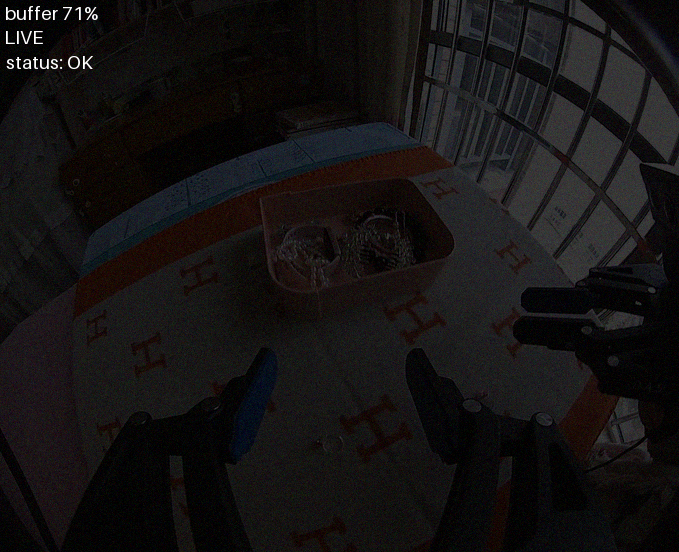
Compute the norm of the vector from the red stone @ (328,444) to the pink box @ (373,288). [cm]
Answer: About 13.6 centimetres.
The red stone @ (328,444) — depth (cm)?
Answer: About 18.0 centimetres from the camera.
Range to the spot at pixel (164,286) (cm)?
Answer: That's 26.0 centimetres.
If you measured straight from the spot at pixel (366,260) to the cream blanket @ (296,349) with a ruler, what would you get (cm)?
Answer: Around 10.5 centimetres.
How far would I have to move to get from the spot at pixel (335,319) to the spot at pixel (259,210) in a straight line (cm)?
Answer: 18.6 centimetres
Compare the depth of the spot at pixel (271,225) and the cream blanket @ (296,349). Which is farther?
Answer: The spot at pixel (271,225), it's more distant.
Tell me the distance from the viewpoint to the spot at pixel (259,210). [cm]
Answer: 32.2 centimetres from the camera.
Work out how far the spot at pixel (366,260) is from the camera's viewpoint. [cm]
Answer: About 25.0 centimetres from the camera.
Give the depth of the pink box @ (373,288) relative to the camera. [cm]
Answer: That's 22.3 centimetres.
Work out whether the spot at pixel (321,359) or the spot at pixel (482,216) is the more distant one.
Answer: It's the spot at pixel (482,216).
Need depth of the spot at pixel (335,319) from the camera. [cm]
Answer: That's 24.0 centimetres.
